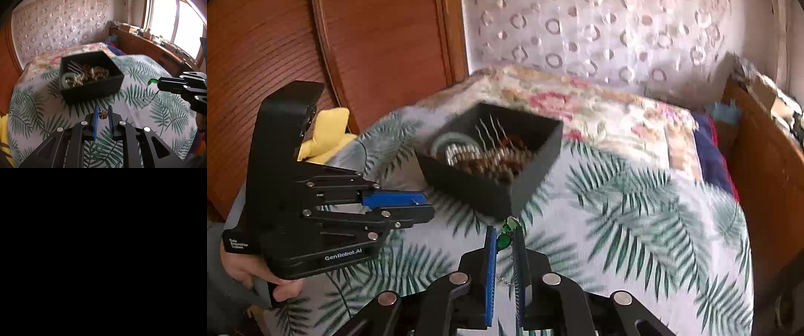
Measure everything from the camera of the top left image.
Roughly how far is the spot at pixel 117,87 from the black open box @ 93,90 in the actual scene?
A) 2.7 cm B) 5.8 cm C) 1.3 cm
B)
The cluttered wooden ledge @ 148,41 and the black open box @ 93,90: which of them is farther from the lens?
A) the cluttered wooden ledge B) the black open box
A)
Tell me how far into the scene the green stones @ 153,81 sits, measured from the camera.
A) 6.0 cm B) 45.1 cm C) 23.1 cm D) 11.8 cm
D)
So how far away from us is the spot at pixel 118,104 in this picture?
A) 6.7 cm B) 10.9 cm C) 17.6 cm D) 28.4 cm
C)
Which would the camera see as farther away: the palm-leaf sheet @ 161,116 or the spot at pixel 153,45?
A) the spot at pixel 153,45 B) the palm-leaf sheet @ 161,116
A)
